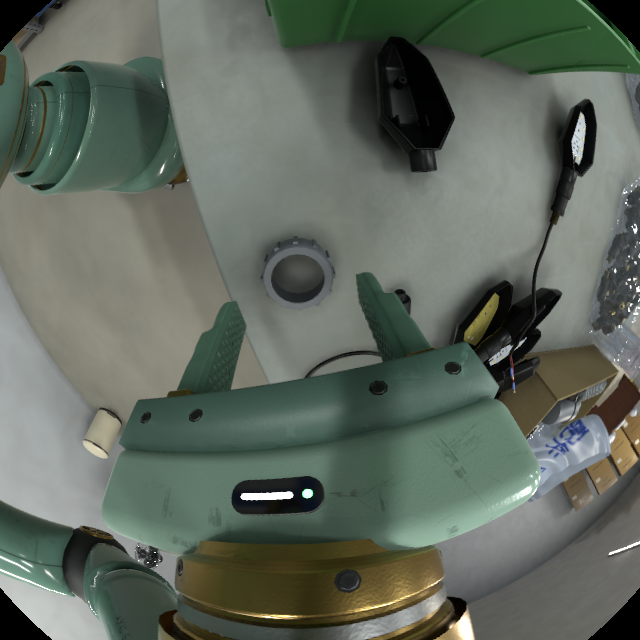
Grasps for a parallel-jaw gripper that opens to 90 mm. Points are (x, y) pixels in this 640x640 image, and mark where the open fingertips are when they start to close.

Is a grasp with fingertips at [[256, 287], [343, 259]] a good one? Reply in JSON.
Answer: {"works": true}

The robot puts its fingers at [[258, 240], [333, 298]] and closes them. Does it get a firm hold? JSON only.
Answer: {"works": true}

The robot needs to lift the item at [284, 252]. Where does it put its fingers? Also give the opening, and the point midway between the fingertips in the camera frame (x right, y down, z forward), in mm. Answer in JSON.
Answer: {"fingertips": [[249, 271], [346, 271]], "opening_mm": 74, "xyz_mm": [-17, -37, 186]}

